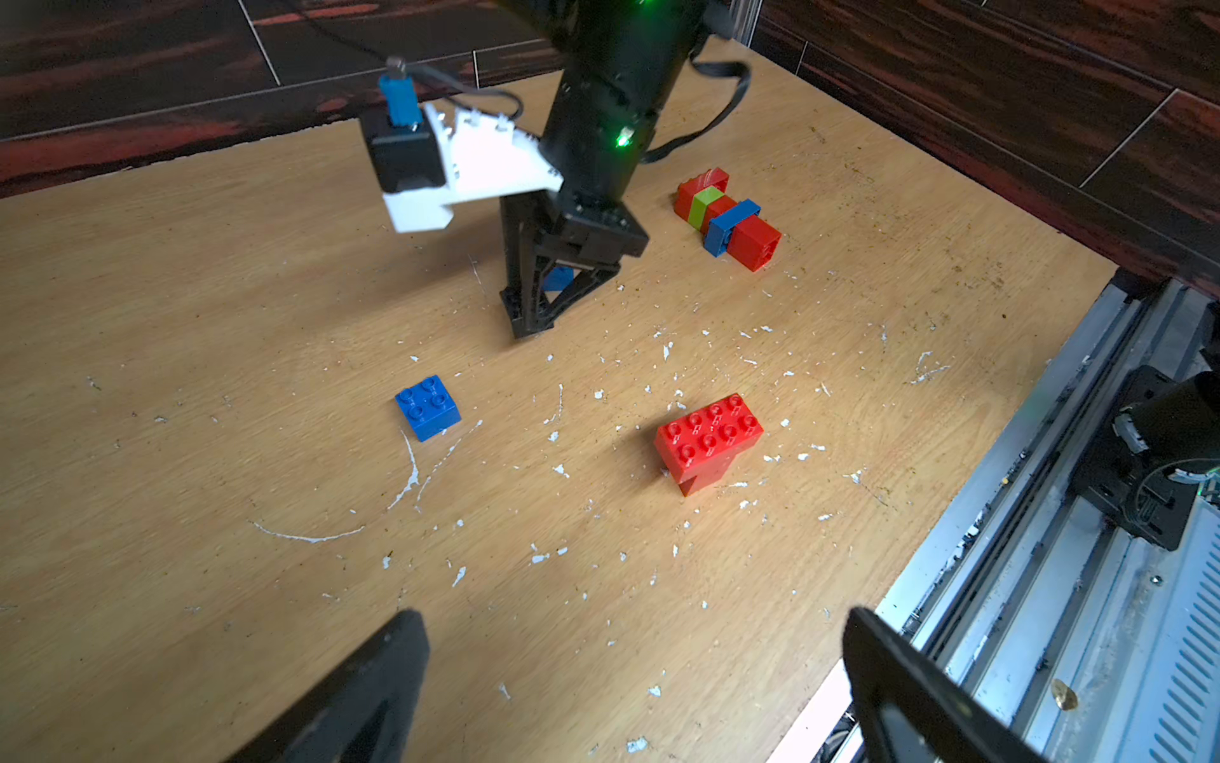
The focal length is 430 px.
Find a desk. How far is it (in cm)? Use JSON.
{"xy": [197, 331], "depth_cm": 33.2}
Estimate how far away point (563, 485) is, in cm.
30.2
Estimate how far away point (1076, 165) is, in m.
0.542
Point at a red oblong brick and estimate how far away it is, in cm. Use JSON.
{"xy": [711, 428], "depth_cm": 27.0}
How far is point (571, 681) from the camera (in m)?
0.242
